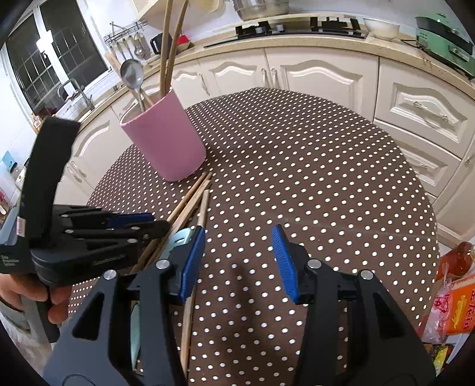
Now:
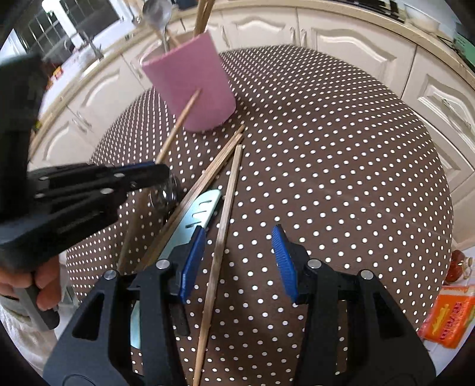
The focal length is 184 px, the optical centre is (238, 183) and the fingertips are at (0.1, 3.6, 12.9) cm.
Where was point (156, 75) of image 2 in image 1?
[134, 133]
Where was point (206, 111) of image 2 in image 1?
[179, 162]
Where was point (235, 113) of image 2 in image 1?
[205, 161]
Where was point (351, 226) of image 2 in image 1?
[331, 250]
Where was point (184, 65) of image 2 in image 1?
[156, 123]
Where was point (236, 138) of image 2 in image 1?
[204, 184]
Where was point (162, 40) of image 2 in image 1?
[138, 100]
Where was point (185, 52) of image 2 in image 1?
[155, 112]
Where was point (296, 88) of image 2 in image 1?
[258, 131]
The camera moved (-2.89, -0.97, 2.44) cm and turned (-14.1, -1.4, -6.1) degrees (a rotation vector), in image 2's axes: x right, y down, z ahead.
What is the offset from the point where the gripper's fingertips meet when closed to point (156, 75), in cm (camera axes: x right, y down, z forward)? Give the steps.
In image 1: (134, 133)
Lens distortion: large, but it has little effect on this depth
Corrected for the turn = (134, 133) rotated by (14.1, 1.4, 6.1) degrees = (137, 69)
Shift in x = 137 - 156 = -19 px
Pixels from centre = 137 - 238 = -101 px
Depth = (focal length · move right - pixels from centre · move ahead) / shift = (184 · (-2.89) - (-101) · 2.44) / (-19) = (-531.76 - (-246.44)) / (-19) = -285.32 / (-19) = 15.0 cm
Right of the camera ≈ -8.4 cm
Down from the camera ≈ -11.0 cm
From the fingertips = (right, down, depth) - fingertips = (-8.4, -11.0, 15.0) - (0.1, 3.6, 12.9) = (-8.5, -14.6, 2.1) cm
Between the fingers? no
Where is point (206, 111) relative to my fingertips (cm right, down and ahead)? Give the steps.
In image 1: (179, 162)
Lens distortion: small
Corrected for the turn = (179, 162) rotated by (14.1, 1.4, 6.1) degrees = (185, 108)
Shift in x = 185 - 206 = -21 px
Pixels from centre = 185 - 238 = -53 px
Depth = (focal length · move right - pixels from centre · move ahead) / shift = (184 · (-2.89) - (-53) · 2.44) / (-21) = (-531.76 - (-129.32)) / (-21) = -402.44 / (-21) = 19.2 cm
Right of the camera ≈ -3.6 cm
Down from the camera ≈ -8.1 cm
From the fingertips = (right, down, depth) - fingertips = (-3.6, -8.1, 19.2) - (0.1, 3.6, 12.9) = (-3.7, -11.7, 6.3) cm
Between the fingers? no
